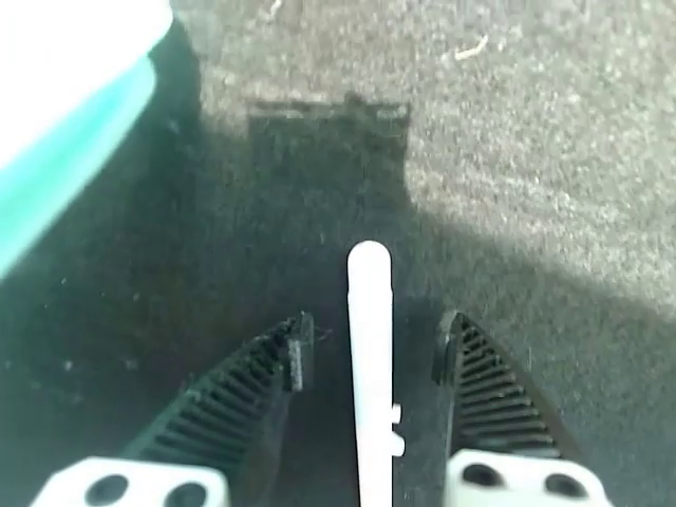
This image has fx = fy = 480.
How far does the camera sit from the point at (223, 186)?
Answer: About 13.2 cm.
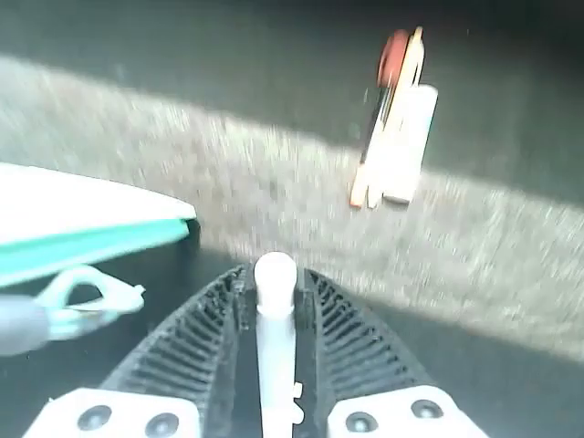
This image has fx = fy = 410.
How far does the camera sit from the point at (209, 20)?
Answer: About 30.2 cm.
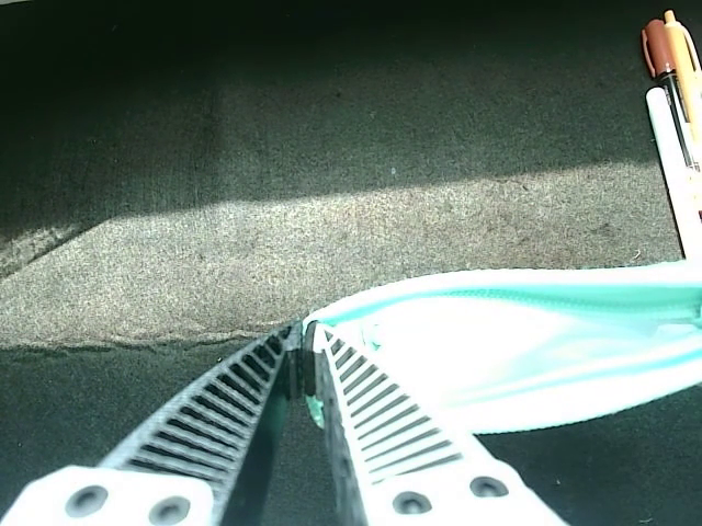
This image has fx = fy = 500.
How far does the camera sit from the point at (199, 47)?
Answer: About 30.1 cm.
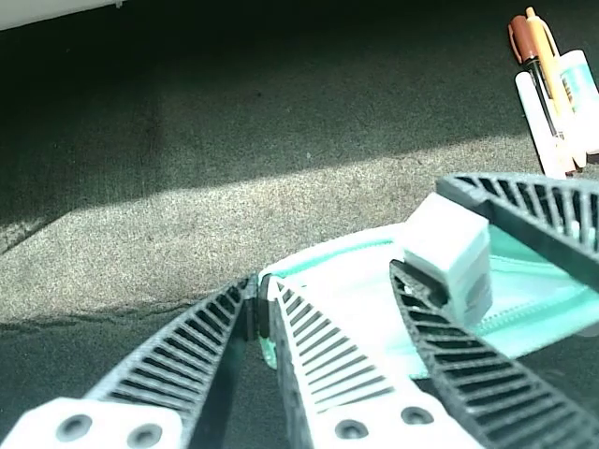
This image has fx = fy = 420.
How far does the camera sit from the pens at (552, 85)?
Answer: About 26.9 cm.
